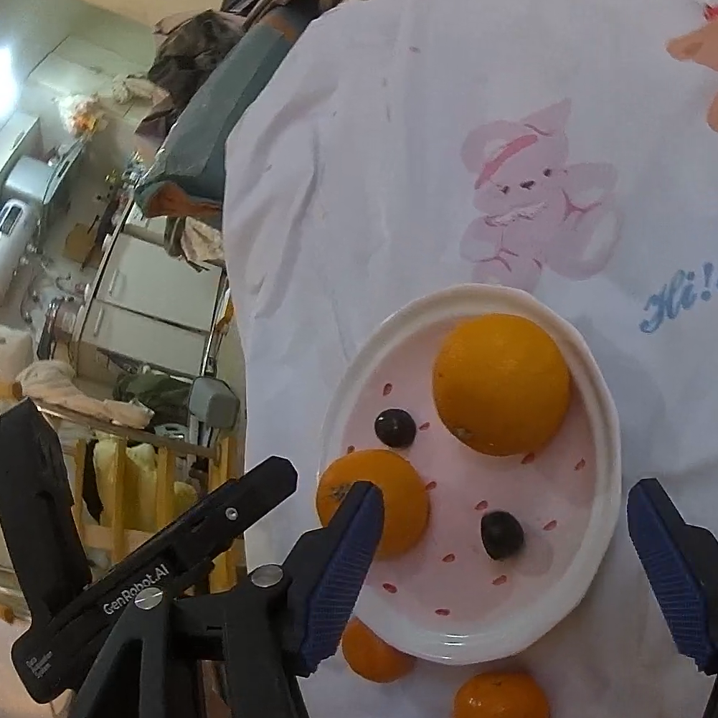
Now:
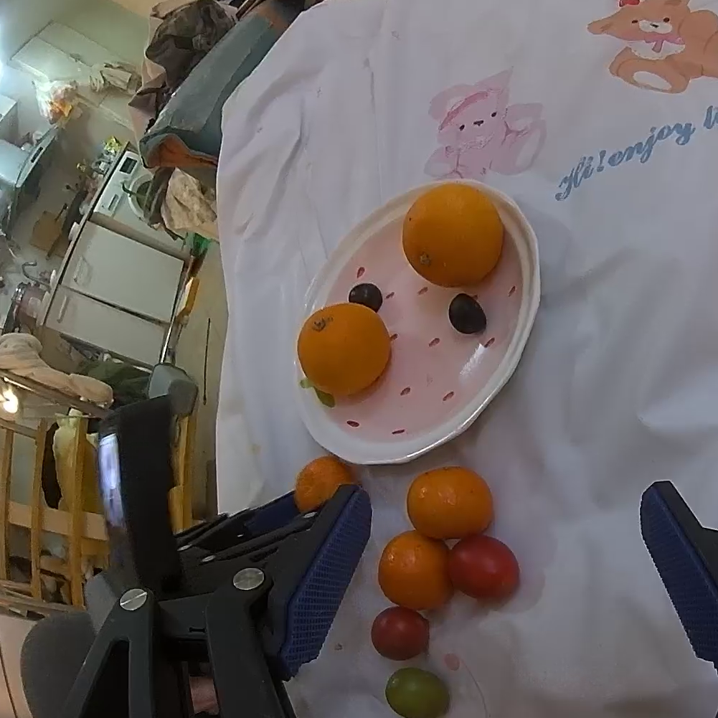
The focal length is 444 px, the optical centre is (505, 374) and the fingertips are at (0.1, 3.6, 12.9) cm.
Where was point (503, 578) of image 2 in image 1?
out of view
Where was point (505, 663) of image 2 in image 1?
out of view
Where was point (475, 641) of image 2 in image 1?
out of view
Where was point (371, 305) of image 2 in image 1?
[402, 442]
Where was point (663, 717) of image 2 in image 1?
out of view
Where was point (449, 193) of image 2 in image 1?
[493, 335]
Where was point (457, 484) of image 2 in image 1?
[510, 702]
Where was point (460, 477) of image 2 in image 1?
[514, 692]
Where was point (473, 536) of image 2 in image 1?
out of view
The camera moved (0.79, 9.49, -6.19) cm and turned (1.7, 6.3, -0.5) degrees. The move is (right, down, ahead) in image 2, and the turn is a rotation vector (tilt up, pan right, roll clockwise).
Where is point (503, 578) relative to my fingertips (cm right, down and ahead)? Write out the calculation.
Match in image 1: out of view, so can't triangulate
Depth by eye: about 19.0 cm
Right of the camera: about -0.1 cm
Down from the camera: about 9.5 cm
From the fingertips = (right, down, depth) - fingertips = (-0.1, 9.5, 19.0) - (0.1, 3.6, 12.9) = (-0.2, 5.9, 6.1) cm
Would closing now pinch that exact spot? no
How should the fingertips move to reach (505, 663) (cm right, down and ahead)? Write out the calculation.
Match in image 1: out of view, so can't triangulate
Depth by eye: about 17.5 cm
Right of the camera: about 0.0 cm
Down from the camera: about 13.5 cm
From the fingertips = (right, down, depth) - fingertips = (0.0, 13.5, 17.5) - (0.1, 3.6, 12.9) = (-0.1, 9.9, 4.6) cm
Would closing now pinch that exact spot? no
